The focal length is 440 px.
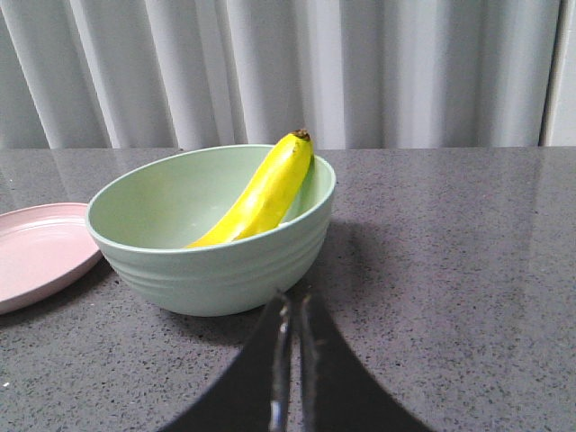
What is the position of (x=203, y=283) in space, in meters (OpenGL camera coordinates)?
(-0.058, -0.051, -0.289)

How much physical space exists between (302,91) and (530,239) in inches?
16.13

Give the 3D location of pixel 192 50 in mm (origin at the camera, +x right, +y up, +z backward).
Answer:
(-159, 250, -710)

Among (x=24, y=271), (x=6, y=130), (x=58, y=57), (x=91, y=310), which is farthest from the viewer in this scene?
(x=6, y=130)

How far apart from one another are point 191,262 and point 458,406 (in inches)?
7.19

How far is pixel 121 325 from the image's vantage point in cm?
36.2

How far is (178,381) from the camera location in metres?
0.302

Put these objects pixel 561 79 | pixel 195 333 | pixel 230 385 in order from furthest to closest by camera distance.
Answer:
pixel 561 79 → pixel 195 333 → pixel 230 385

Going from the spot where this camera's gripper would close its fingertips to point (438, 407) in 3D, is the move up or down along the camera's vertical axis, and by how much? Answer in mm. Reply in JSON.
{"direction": "down", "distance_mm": 88}

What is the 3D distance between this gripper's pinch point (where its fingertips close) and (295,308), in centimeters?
1.5

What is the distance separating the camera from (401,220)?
18.58 inches

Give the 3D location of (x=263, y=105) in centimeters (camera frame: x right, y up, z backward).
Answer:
(-4.6, 16.3, -71.0)

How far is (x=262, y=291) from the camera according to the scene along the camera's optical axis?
1.022ft

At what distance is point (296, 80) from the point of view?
693mm

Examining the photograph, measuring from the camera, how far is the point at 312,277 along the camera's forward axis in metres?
0.395

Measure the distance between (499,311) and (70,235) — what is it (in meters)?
0.443

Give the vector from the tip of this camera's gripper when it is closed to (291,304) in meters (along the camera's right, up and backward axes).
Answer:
(-0.001, 0.008, 0.011)

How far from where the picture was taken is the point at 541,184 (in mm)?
513

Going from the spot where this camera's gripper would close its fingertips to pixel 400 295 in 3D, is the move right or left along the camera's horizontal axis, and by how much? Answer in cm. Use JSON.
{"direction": "right", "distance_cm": 8.8}

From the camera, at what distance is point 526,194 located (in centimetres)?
49.5

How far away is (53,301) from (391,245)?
31.7 centimetres

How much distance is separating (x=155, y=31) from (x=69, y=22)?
0.168 meters

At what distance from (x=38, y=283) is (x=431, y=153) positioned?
514mm

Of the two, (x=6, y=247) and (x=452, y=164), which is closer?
(x=6, y=247)

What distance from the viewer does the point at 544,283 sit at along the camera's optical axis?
35.6 centimetres

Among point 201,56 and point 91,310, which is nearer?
point 91,310

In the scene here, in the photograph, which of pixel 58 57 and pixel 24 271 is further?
pixel 58 57
